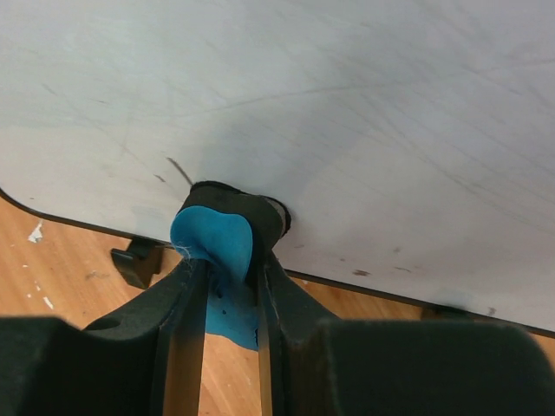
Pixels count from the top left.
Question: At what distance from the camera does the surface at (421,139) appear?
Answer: 97 mm.

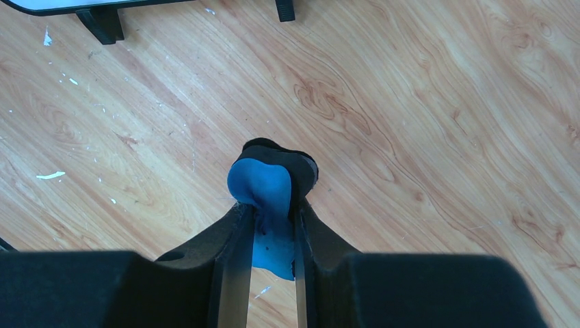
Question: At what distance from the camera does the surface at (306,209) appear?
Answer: 122 mm.

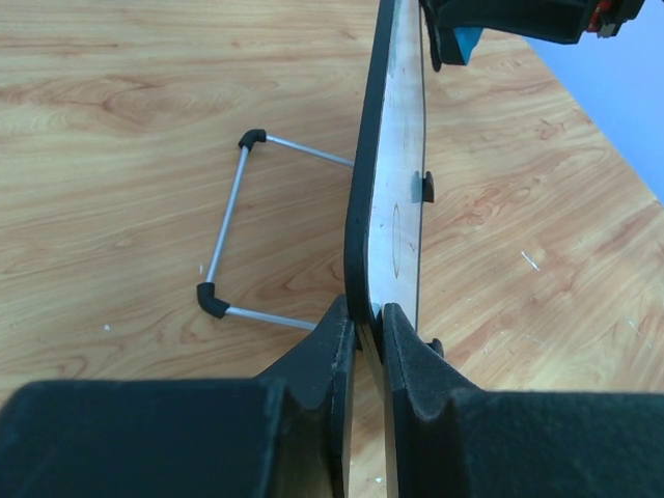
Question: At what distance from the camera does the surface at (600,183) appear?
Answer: 593 mm.

